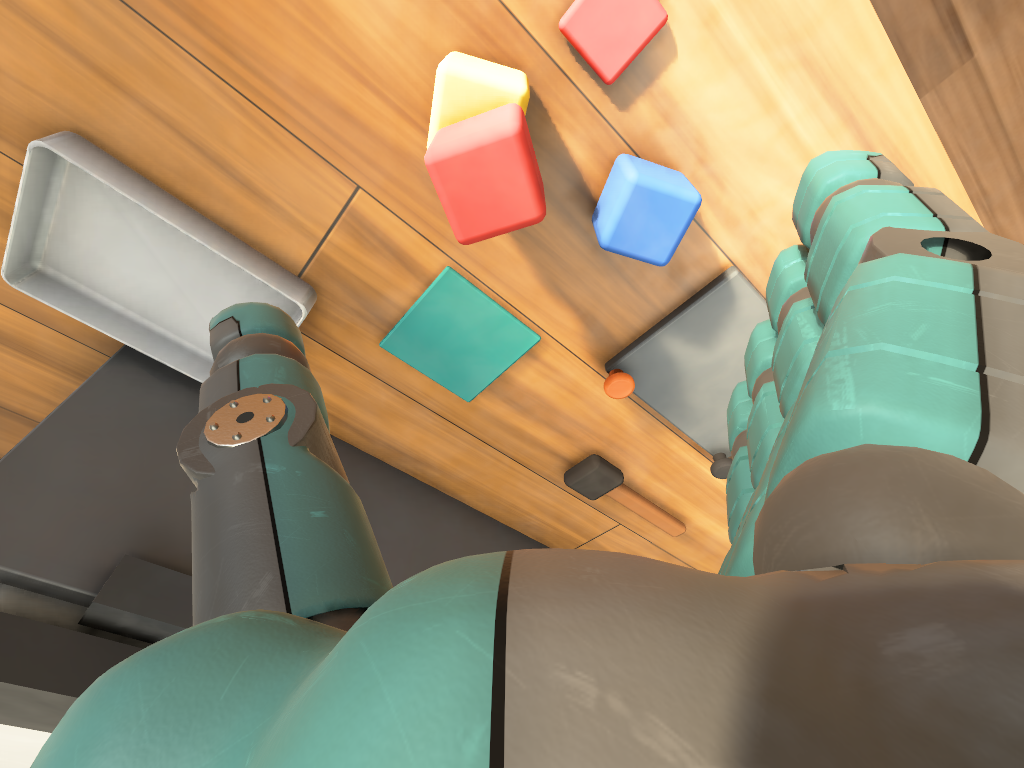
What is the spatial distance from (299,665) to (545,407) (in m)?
0.418

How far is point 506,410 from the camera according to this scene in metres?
0.464

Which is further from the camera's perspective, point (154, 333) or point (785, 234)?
point (154, 333)

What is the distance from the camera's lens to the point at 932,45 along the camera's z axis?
893mm

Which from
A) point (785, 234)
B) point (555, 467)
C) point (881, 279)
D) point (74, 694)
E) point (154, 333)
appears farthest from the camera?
point (555, 467)

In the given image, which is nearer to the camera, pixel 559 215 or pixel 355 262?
pixel 559 215

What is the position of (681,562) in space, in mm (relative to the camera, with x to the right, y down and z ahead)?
(227, 239, 641)

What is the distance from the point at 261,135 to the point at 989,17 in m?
1.270

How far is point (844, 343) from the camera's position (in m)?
0.064

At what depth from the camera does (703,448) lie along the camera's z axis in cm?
47.9

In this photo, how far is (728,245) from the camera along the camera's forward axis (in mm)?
354

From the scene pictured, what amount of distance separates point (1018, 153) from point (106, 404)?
5.258 ft

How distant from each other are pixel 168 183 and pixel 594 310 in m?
0.319

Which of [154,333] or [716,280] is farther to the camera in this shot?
[154,333]

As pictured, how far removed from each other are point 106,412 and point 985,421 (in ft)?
1.537

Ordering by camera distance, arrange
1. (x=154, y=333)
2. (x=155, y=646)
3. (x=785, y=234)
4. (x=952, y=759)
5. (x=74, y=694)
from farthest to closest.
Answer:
(x=154, y=333), (x=785, y=234), (x=74, y=694), (x=155, y=646), (x=952, y=759)

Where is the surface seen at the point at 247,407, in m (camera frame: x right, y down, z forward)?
(-0.064, 0.006, 0.116)

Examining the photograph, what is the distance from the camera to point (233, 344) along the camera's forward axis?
146mm

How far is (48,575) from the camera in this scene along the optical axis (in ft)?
0.938

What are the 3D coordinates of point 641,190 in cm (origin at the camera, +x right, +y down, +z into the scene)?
(7.6, -11.3, 28.0)

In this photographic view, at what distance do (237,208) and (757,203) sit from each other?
0.366 m

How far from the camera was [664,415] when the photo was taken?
0.450m

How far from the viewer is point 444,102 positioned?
252 mm
